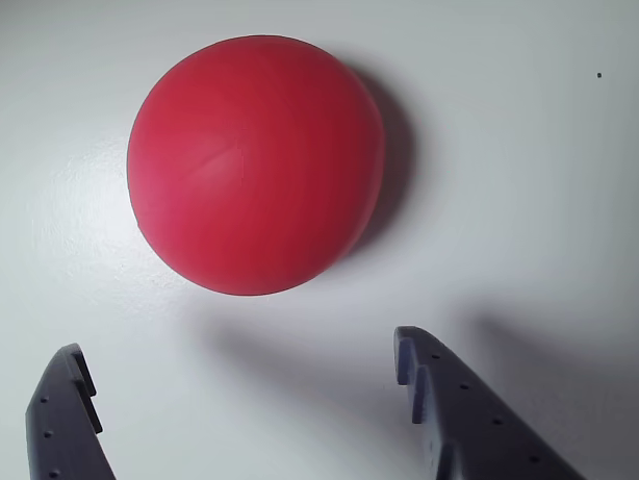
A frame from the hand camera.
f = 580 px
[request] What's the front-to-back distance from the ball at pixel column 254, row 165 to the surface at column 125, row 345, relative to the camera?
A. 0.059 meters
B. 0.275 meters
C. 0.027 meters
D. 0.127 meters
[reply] A
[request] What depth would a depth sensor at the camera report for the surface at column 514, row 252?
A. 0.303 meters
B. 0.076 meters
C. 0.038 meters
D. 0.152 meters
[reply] D
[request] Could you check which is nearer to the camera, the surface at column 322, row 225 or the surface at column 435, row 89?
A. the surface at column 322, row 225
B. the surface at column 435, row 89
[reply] A
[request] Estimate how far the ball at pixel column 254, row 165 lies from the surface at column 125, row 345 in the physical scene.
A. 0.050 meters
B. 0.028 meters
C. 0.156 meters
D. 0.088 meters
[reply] D
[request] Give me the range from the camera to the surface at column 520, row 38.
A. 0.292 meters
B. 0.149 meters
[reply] B
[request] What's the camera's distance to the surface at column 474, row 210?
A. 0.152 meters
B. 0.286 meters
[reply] A
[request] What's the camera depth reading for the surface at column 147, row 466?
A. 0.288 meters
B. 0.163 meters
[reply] B
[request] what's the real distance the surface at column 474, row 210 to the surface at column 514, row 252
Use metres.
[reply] 0.017 meters
